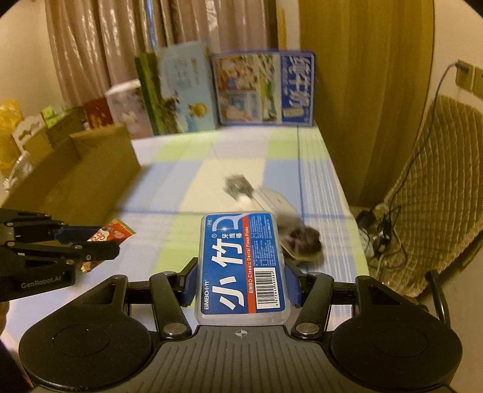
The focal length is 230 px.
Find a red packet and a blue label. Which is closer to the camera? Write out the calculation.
Red packet: at (116, 231), depth ≈ 20.7 cm
Blue label: at (240, 274), depth ≈ 11.6 cm
Compare the depths: 11.6 < 20.7
Closer: blue label
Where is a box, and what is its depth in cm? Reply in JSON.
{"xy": [265, 88], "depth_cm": 55.8}
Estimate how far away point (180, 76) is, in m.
0.521
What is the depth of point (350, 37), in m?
0.478
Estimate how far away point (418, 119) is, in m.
0.619
